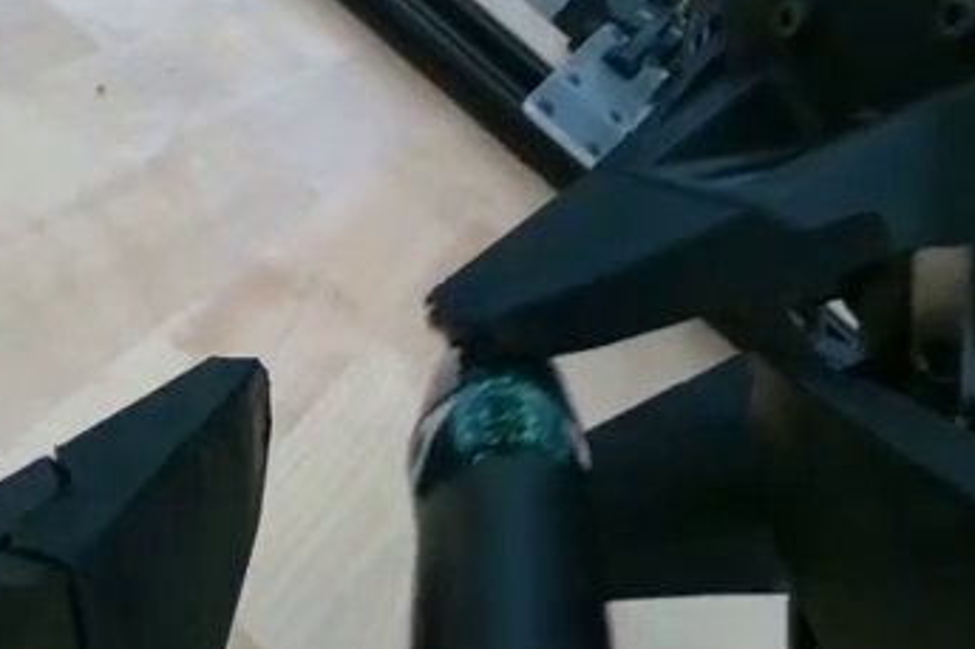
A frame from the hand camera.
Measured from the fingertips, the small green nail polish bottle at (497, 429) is 21 mm away.
